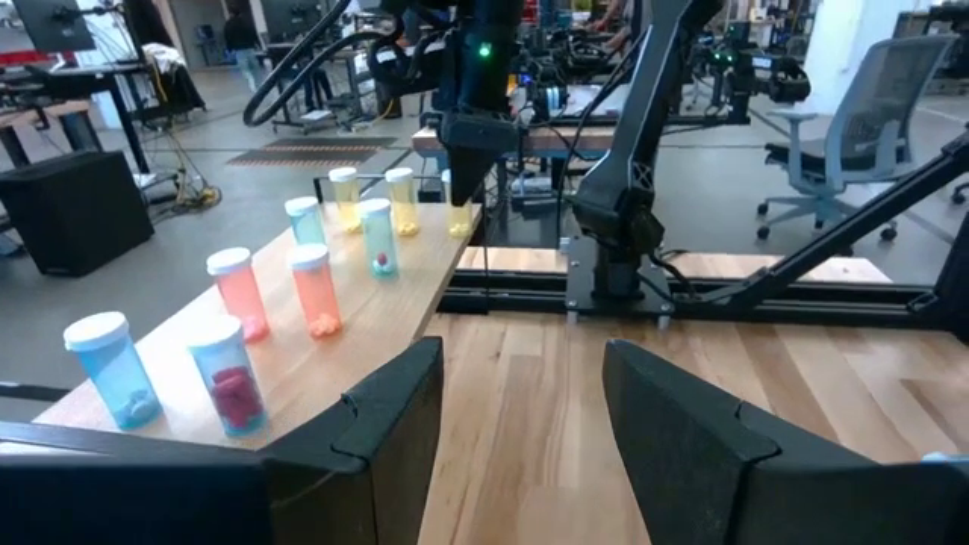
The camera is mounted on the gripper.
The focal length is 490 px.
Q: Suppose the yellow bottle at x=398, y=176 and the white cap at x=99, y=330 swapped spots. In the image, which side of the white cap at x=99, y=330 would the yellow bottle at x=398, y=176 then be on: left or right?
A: left
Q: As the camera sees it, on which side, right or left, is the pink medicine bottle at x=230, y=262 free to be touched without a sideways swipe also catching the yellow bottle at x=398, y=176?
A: left
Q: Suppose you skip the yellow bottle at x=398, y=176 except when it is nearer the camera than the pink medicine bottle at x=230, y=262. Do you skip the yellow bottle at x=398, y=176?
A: yes
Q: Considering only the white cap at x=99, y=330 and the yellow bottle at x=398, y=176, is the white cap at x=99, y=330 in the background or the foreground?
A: the foreground
